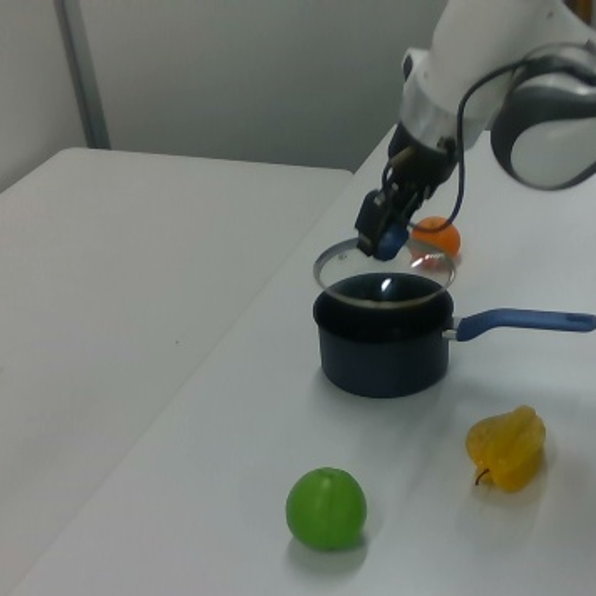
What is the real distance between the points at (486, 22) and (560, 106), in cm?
10.8
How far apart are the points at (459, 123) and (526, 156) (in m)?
0.119
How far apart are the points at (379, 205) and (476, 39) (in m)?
0.208
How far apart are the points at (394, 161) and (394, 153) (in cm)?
0.9
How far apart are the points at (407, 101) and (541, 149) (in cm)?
18.4
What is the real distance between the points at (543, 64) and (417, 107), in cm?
13.6
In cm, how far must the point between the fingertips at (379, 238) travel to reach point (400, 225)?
3.3
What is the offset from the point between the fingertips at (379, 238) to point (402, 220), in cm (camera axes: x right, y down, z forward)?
2.8, -2.2, 0.5
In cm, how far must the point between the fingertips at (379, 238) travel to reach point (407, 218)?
4.0
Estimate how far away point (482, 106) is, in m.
0.988
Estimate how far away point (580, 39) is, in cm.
93.4
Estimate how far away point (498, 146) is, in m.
0.929
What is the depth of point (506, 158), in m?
0.920
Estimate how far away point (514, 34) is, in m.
0.917
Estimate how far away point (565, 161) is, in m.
0.897
